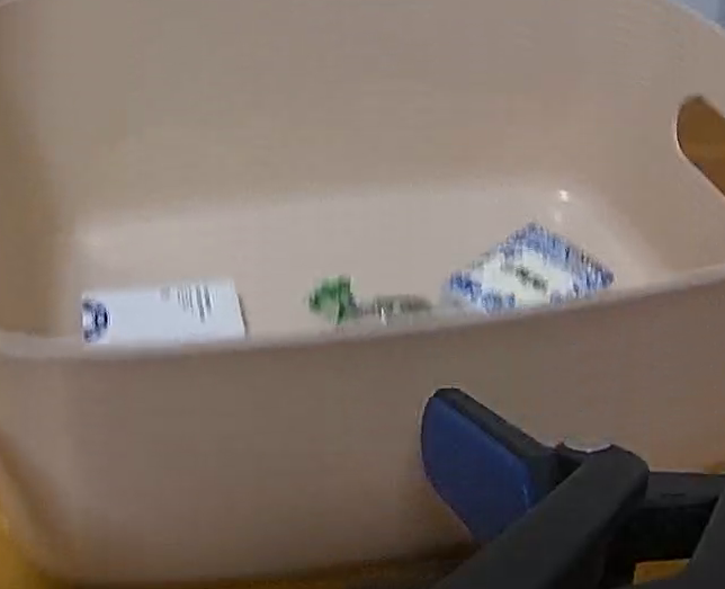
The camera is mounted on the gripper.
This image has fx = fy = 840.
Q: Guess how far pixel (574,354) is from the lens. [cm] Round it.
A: 19 cm
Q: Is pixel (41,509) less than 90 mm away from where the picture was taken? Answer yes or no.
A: no
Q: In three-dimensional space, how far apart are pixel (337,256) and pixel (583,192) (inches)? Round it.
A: 5 in
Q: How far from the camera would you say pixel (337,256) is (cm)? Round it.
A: 37 cm
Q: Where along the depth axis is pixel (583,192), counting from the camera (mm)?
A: 406 mm
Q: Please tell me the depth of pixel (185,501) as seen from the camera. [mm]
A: 196 mm
